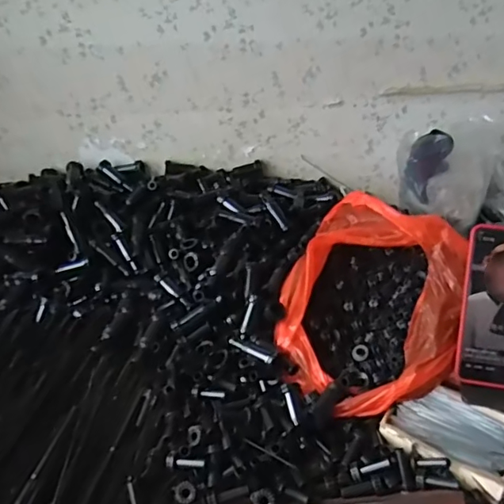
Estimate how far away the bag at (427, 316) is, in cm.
59.7
